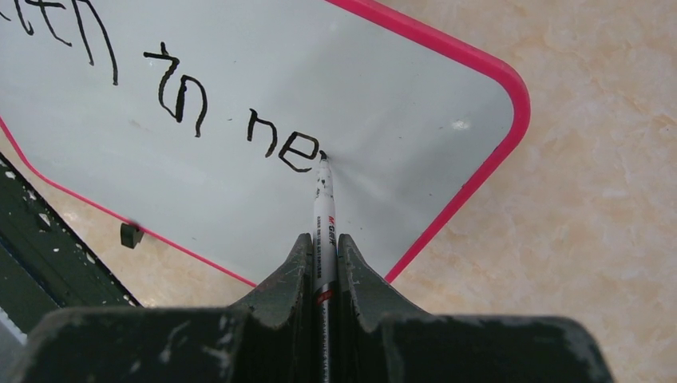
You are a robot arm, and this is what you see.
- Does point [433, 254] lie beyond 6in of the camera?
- Yes.
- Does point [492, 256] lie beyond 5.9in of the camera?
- Yes.
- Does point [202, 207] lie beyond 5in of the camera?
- Yes.
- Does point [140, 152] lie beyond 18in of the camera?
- No.
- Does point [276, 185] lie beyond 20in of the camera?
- No.
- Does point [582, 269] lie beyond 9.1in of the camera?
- Yes.
